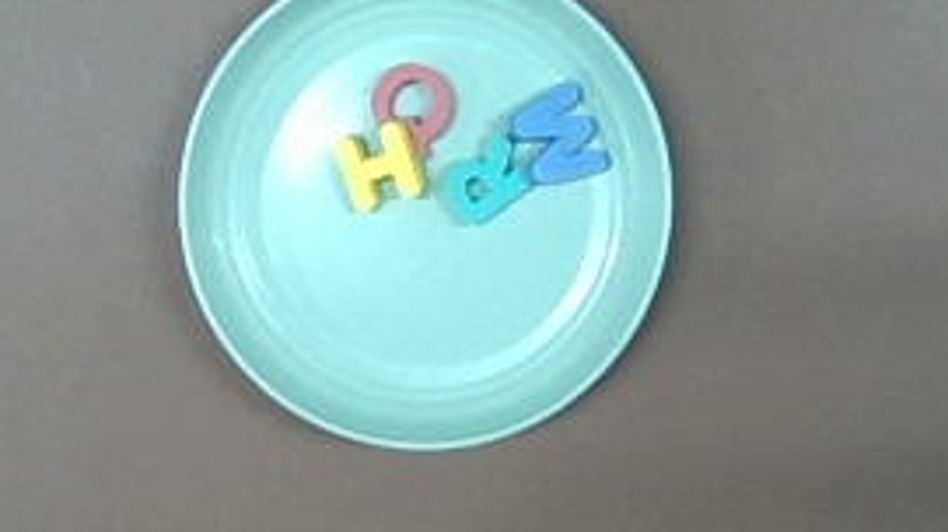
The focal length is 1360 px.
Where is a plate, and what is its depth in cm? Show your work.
Pixel: (439, 316)
Edges: (180, 201), (669, 201)
Span in the image = 669 - 180 = 489 px
Physical span: about 19.9 cm
Distance = focal length * physical span / span in the image = 1360 * 19.9 / 489 = 55.3 cm
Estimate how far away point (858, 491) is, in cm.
59.2
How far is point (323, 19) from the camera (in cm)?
54.6
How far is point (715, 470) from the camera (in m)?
0.592
